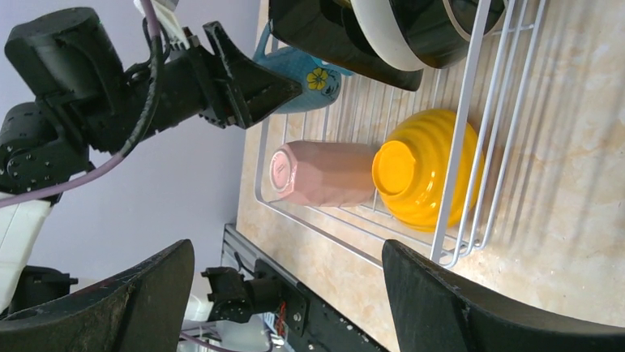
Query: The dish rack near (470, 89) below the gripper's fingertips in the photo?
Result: no
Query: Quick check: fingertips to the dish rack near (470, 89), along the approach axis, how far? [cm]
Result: 12.7cm
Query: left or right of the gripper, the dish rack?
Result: right
